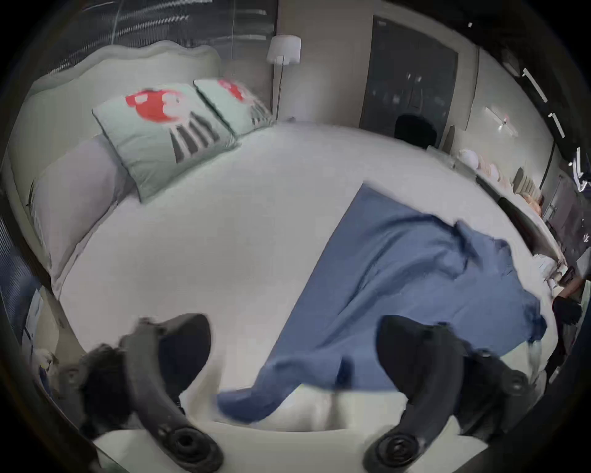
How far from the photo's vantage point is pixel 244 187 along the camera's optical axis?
14.55 inches

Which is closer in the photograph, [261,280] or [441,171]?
[261,280]

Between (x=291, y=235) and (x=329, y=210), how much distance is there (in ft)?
0.33

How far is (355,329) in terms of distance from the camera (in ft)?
0.49

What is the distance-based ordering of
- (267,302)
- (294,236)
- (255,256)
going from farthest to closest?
(294,236), (255,256), (267,302)

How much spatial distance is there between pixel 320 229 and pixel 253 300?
154mm

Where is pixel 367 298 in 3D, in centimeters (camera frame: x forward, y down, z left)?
(17.2, 6.8, -7.7)

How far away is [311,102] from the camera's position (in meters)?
2.12

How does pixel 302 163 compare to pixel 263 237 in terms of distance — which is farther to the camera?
pixel 302 163

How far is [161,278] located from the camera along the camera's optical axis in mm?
199

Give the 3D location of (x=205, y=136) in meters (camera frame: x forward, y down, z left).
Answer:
(0.425, -0.299, 0.273)

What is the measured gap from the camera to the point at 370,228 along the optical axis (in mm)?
289

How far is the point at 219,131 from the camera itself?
476mm

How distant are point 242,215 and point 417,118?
2.18m

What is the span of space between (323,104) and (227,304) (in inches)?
111.73

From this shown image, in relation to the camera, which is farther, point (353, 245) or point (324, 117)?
point (324, 117)

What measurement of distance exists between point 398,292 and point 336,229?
14.3 cm

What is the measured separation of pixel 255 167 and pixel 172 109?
333mm

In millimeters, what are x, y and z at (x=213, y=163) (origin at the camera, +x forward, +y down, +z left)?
(469, -222, 252)

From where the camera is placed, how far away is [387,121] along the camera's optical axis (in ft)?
6.82

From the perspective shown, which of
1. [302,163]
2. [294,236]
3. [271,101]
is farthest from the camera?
[271,101]

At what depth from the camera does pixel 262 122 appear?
80.4 centimetres

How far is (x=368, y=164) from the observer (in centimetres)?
52.8
